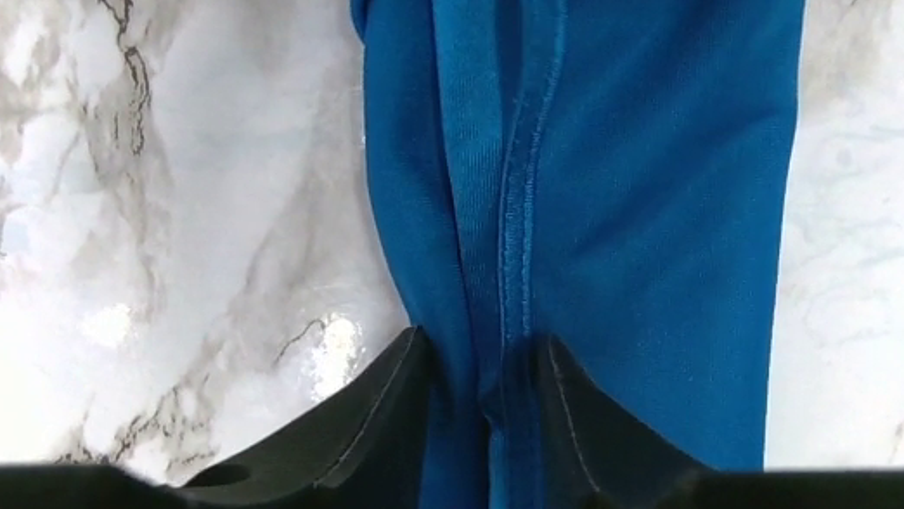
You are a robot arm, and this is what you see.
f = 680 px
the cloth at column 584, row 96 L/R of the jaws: right
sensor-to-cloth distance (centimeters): 14.0
